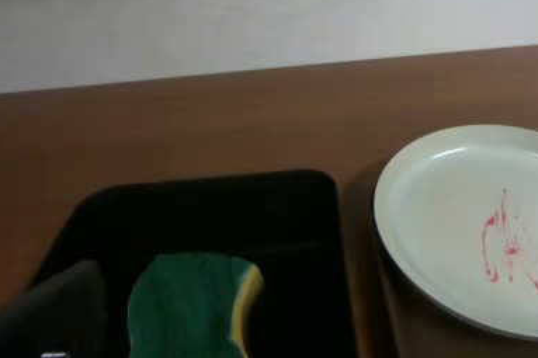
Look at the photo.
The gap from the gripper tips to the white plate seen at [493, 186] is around 30 cm.
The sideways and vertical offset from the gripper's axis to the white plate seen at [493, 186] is 13 cm to the right and 13 cm down.
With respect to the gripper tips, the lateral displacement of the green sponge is 8 cm to the left.
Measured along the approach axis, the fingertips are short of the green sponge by 14 cm.
